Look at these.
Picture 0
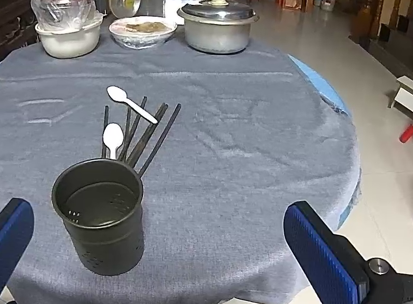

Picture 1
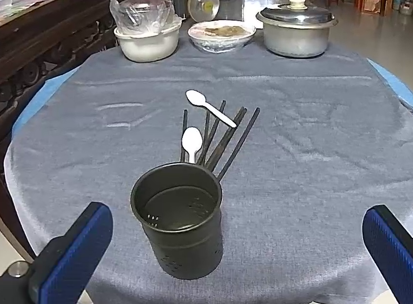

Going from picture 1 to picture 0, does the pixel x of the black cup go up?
No

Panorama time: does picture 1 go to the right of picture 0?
No

